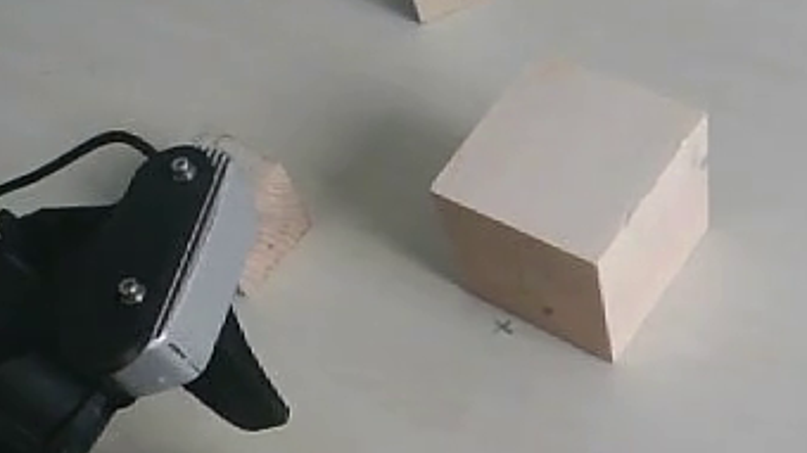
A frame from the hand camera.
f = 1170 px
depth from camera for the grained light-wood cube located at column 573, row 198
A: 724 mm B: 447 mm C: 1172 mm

B

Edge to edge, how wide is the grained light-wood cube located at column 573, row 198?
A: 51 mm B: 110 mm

B

